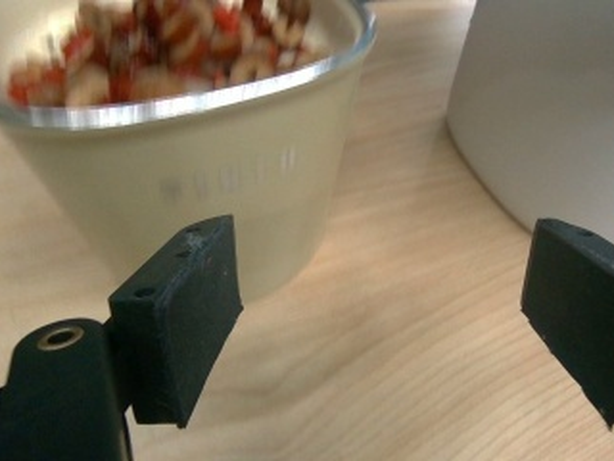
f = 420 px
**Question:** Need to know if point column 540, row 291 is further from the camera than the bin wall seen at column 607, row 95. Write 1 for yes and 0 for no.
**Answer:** 0

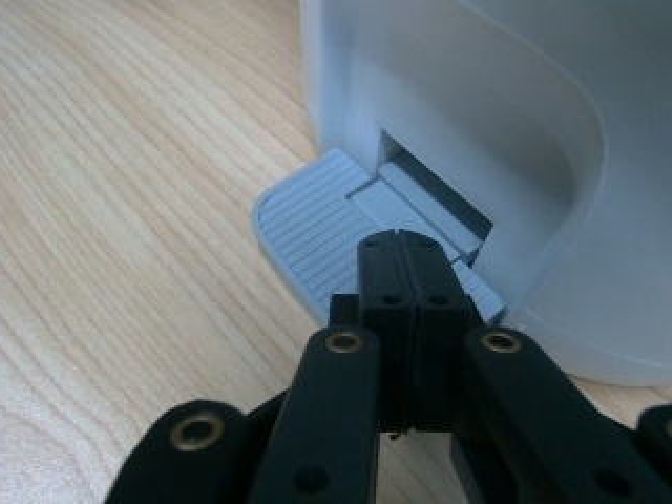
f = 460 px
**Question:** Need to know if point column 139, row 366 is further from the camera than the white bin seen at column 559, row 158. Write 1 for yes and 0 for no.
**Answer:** 1

